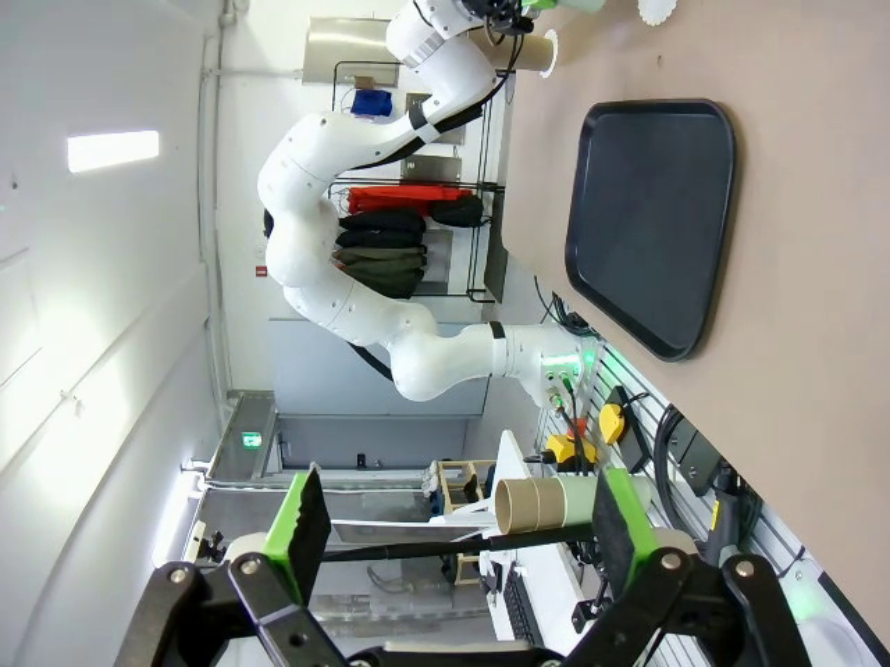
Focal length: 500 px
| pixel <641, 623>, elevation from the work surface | 26.4 cm |
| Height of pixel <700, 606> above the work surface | 24.5 cm |
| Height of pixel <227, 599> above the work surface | 34.3 cm |
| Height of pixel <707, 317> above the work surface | 0.0 cm |
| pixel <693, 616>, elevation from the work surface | 24.4 cm |
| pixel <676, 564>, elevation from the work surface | 24.8 cm |
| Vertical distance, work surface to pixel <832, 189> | 0.0 cm |
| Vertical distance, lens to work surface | 31.2 cm |
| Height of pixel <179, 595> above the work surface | 35.3 cm |
